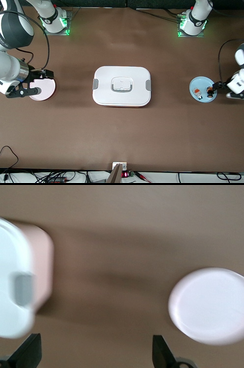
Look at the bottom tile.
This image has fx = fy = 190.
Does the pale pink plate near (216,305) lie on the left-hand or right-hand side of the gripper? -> Right.
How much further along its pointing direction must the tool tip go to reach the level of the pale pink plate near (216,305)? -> 27.6 centimetres.
